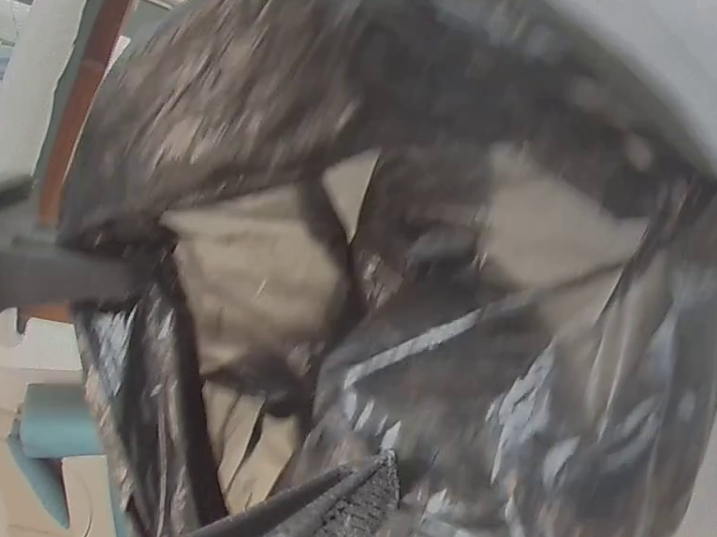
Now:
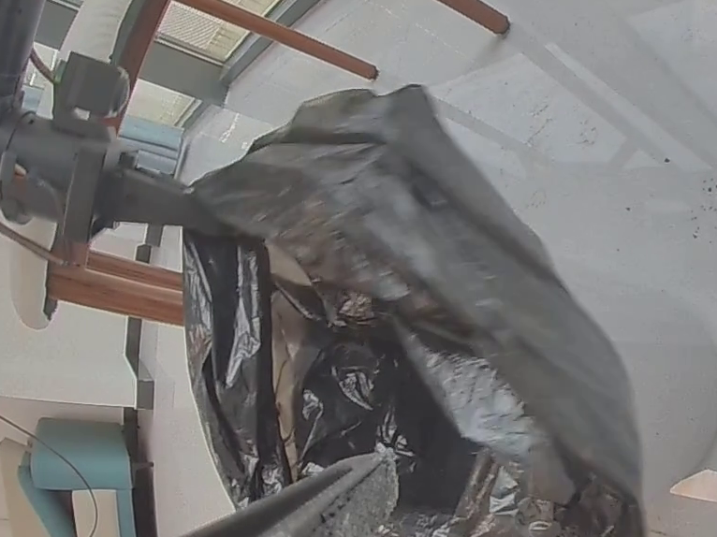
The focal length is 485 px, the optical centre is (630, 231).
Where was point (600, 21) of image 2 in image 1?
[625, 1]
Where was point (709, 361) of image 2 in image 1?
out of view
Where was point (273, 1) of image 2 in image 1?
out of view
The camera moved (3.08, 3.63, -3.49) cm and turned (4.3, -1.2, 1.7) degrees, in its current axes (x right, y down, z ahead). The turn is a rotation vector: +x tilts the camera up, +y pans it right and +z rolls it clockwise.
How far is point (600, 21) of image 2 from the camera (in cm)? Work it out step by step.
Same point in image 1: (625, 1)
Lens distortion: too large to triangulate
Depth ≈ 49.1 cm
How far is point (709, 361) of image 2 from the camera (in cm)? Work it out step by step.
Same point in image 1: out of view, so can't triangulate
Depth ≈ 37.3 cm
